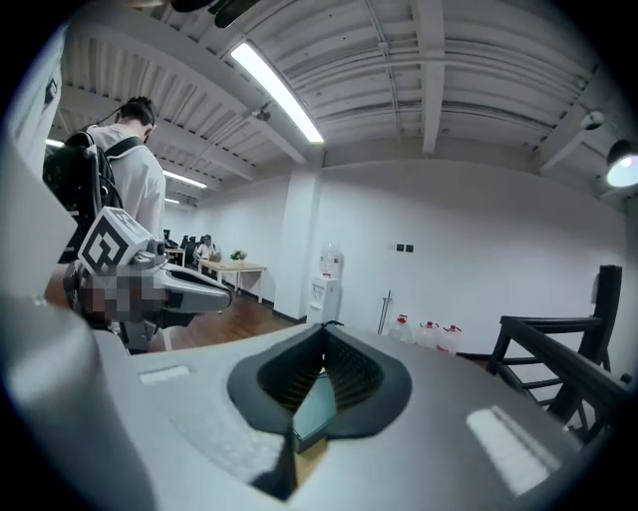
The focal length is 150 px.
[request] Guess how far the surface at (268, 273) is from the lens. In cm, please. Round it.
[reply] 264 centimetres
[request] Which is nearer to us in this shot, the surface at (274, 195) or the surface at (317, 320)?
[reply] The surface at (317, 320)
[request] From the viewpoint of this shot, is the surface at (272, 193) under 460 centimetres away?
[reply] Yep
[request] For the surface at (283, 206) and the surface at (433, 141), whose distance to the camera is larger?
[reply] The surface at (283, 206)
